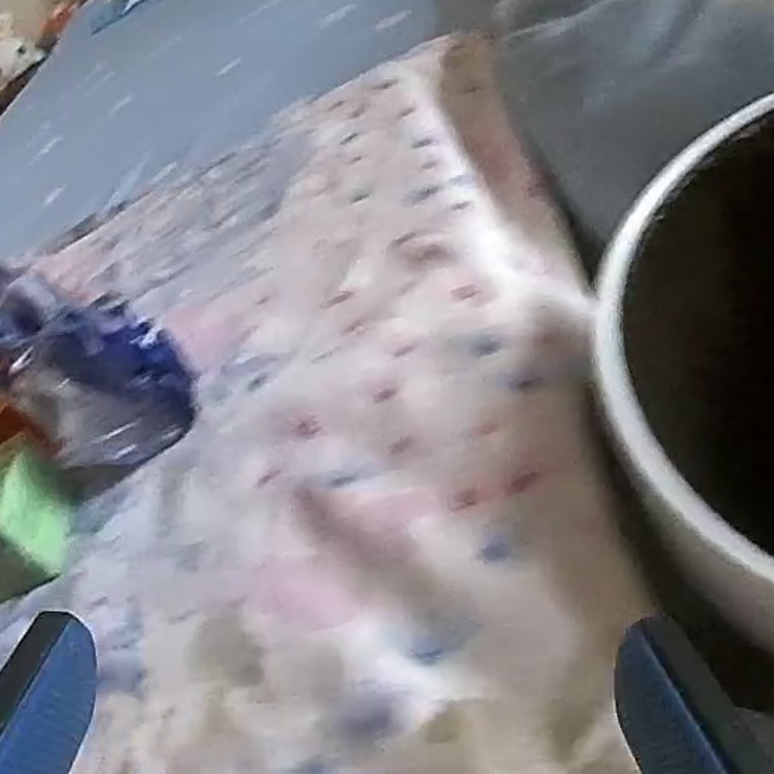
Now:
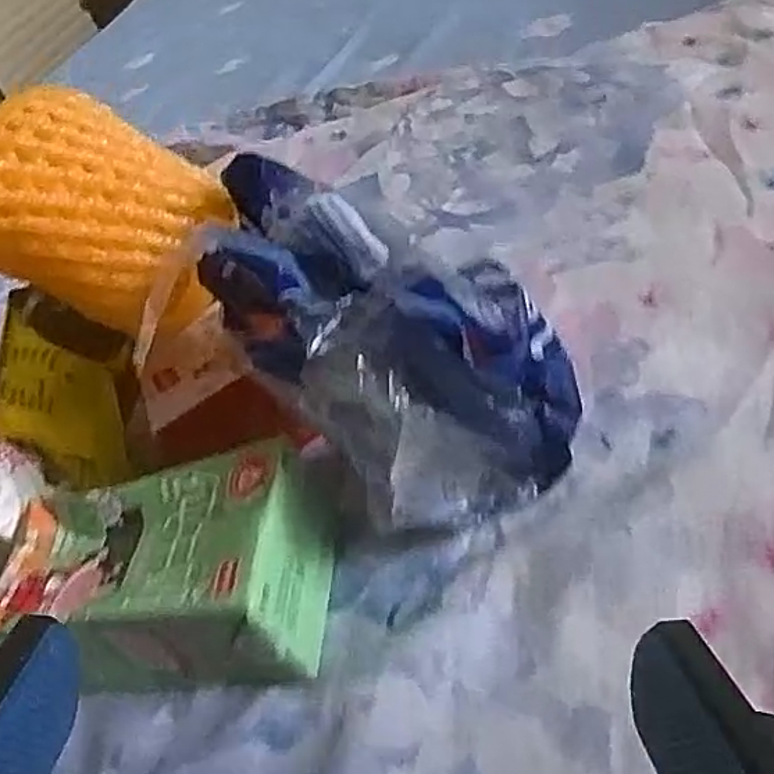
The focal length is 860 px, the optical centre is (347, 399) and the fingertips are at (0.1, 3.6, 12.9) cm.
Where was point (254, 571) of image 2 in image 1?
[2, 505]
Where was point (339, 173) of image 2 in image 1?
[93, 268]
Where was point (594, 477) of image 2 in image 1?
[211, 416]
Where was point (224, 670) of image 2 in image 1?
[10, 585]
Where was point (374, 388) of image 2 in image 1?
[46, 382]
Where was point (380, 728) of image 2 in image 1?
[87, 588]
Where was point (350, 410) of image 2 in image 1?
[40, 400]
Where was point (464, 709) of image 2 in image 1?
[132, 564]
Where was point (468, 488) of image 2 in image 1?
[132, 437]
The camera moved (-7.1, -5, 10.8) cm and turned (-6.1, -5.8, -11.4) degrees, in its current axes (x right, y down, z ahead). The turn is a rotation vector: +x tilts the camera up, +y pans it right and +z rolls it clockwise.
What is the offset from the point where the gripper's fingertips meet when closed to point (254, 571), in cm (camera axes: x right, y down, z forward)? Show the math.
In image 1: (2, 505)
Lens distortion: noticeable, but triangulation still works here
With the camera's turn undone = (2, 505) rotated by (6.1, 5.8, 11.4) degrees = (95, 352)
Parallax in y = 352 - 571 = -219 px
Pixels from centre = 352 - 399 = -47 px
Depth = (focal length * move down - pixels from centre * move ahead) / parallax = (860 * (-5) - (-47) * 10.8) / (-219) = (-4300 - (-507.6)) / (-219) = -3792.4 / (-219) = 17.3 cm
Right of the camera = (x - centre x) * depth / focal length = (254 - 347) * 17.3 / 860 = -1.9 cm
Down from the camera = (y - centre y) * depth / focal length = (571 - 399) * 17.3 / 860 = 3.5 cm
Offset = (right, down, depth) - fingertips = (-1.9, 3.5, 17.3) - (0.1, 3.6, 12.9) = (-2.0, -0.1, 4.4) cm
Would closing now pinch that exact spot? no
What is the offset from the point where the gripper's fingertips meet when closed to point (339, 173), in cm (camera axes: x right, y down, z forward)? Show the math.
In image 1: (93, 268)
Lens distortion: too large to triangulate
Depth ≈ 36.2 cm
Right of the camera ≈ -0.4 cm
Down from the camera ≈ -9.8 cm
Offset = (right, down, depth) - fingertips = (-0.4, -9.8, 36.2) - (0.1, 3.6, 12.9) = (-0.5, -13.4, 23.3) cm
Would closing now pinch that exact spot? no
